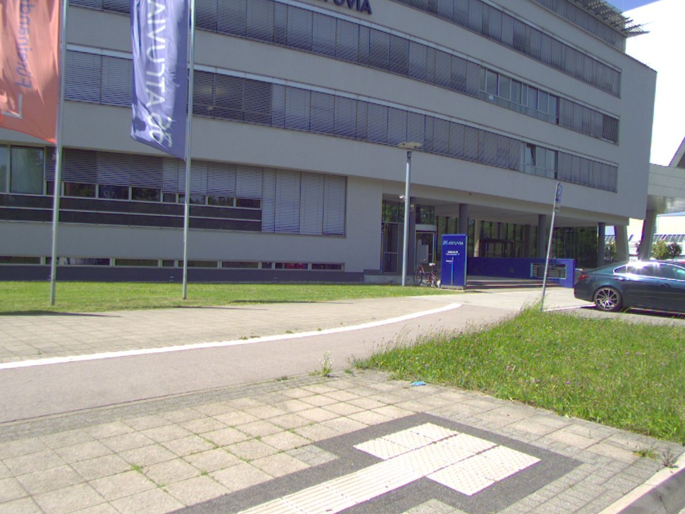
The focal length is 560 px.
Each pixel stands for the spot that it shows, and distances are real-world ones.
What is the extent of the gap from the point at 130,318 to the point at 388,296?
8529mm

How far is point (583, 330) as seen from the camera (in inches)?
384

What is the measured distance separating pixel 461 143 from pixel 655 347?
71.9 feet

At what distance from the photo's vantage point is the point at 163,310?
403 inches

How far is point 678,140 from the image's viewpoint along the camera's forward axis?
51695 millimetres

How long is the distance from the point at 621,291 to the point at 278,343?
12.0 meters

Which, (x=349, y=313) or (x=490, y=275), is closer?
(x=349, y=313)

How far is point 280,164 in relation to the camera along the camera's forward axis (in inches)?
910

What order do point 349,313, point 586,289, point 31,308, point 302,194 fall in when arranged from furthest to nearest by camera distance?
point 302,194 > point 586,289 > point 349,313 > point 31,308

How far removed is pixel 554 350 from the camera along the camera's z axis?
798cm

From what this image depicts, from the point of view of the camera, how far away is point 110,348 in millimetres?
6515

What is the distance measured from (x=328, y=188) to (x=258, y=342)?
59.5 feet

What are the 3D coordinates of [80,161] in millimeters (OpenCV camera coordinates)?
(-9677, -3390, 19780)

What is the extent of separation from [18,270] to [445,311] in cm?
1503

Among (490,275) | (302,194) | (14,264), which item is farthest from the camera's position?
(490,275)

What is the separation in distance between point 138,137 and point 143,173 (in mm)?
9342

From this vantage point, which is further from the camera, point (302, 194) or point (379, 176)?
point (379, 176)

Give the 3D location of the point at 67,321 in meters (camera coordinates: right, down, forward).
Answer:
(-4.21, 0.95, 8.18)

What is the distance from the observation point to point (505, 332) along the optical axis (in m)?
8.84

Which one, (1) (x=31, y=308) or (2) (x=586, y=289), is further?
(2) (x=586, y=289)

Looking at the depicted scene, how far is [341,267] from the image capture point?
83.7 feet

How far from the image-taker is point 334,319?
1035cm

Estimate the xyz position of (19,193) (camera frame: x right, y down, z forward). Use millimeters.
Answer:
(-11521, -2164, 18946)
